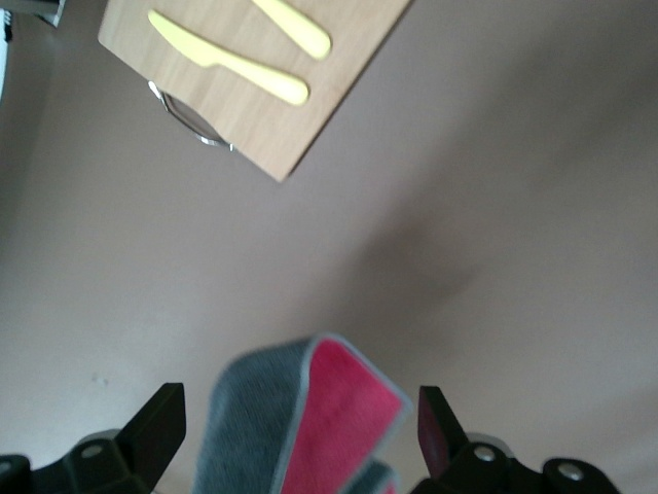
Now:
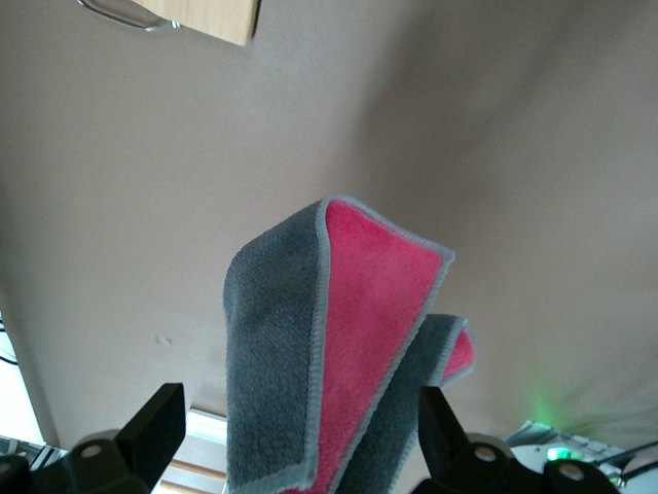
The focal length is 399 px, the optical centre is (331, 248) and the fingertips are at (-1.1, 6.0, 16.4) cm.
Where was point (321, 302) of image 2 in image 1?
[288, 442]
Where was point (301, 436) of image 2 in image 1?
out of view
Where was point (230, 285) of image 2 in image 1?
[221, 388]
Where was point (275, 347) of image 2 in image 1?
[243, 472]
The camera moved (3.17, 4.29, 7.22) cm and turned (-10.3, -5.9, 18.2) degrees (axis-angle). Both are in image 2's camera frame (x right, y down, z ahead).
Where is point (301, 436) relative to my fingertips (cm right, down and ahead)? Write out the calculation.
Same point in image 1: out of view, so can't triangulate
Depth by eye ≈ 14.6 cm
Right of the camera = (x - centre x) × depth / focal length = (301 - 331) × 14.6 / 399 = -1.1 cm
Down from the camera = (y - centre y) × depth / focal length = (436 - 248) × 14.6 / 399 = 6.9 cm
Offset = (right, down, depth) - fingertips = (-1.1, 6.9, 14.6) - (-1.1, 6.0, 16.4) = (0.0, 0.9, -1.8) cm
Is that point where the fingertips would close? yes
